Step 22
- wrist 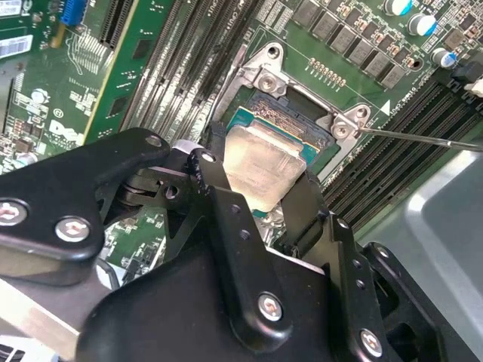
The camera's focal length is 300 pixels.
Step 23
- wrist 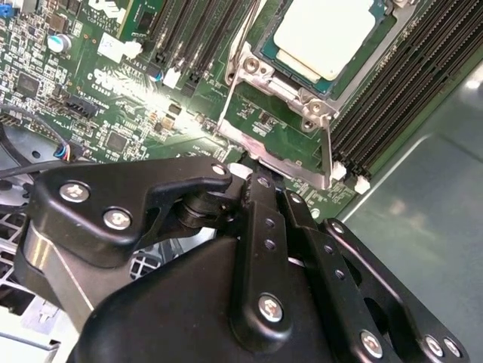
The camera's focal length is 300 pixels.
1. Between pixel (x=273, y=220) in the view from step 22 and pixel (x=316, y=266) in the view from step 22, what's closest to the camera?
pixel (x=316, y=266) in the view from step 22
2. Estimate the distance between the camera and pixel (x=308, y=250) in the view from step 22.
about 0.119 m
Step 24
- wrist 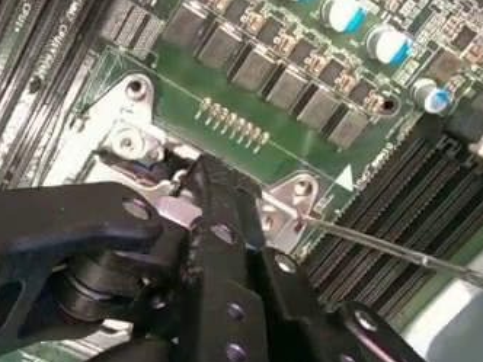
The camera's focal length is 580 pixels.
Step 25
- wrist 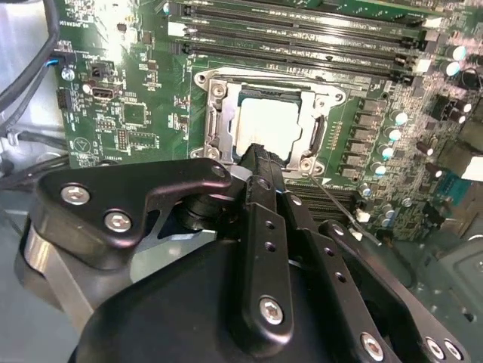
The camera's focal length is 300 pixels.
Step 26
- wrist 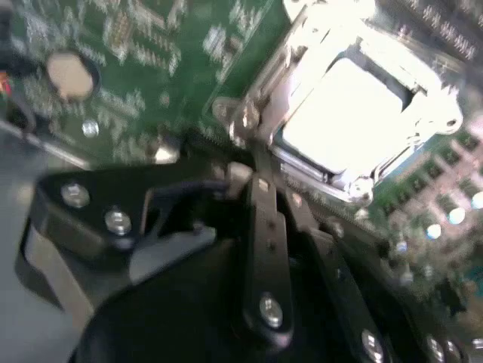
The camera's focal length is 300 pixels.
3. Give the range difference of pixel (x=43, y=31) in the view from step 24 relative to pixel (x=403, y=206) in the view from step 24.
about -0.032 m
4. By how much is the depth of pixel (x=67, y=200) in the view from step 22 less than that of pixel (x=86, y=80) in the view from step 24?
0.087 m
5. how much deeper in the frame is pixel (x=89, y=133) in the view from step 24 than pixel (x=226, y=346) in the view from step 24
about 0.076 m
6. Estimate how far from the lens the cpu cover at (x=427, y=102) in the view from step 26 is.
about 0.132 m
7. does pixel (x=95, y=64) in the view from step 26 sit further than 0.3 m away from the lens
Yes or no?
no
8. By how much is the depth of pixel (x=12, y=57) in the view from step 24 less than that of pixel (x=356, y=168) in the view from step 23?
0.044 m
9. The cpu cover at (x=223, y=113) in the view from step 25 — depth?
about 0.203 m
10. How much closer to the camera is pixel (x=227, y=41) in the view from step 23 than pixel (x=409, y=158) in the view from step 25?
0.063 m
